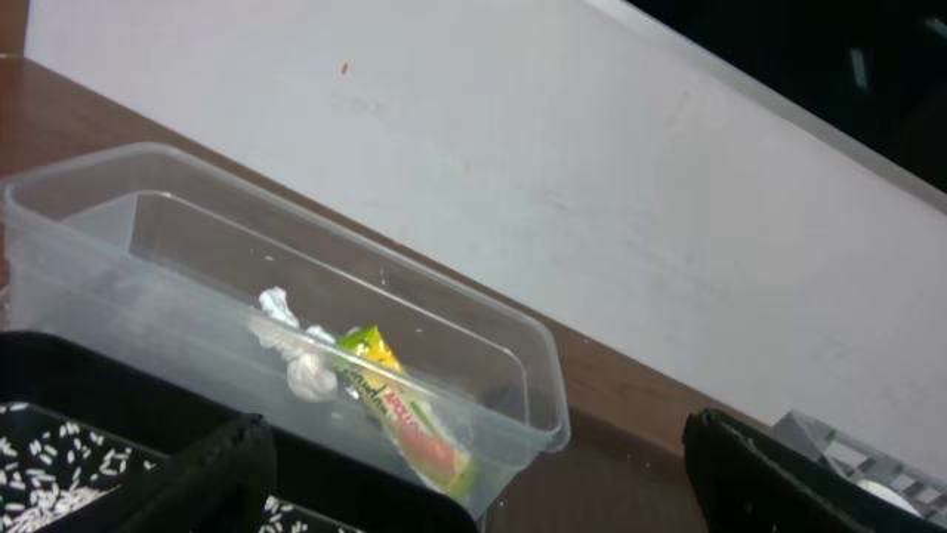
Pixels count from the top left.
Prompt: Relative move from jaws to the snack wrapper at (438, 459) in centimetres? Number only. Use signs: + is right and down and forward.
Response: -2.0, +14.4, +12.4

